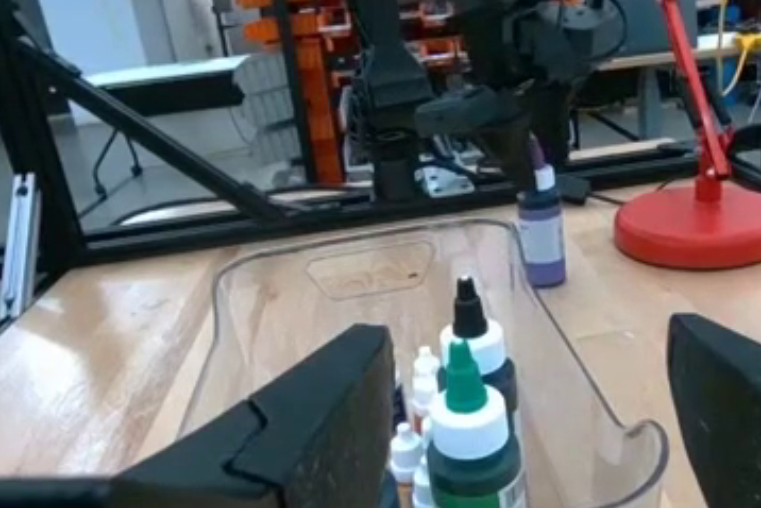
Input: Please estimate how far the purple-labelled bottle at 540,205 lies ahead of the gripper tips along its pointing axis. (in inches)
Output: 16
Input: Left or right of the gripper: the purple-labelled bottle at 540,205?
Output: right
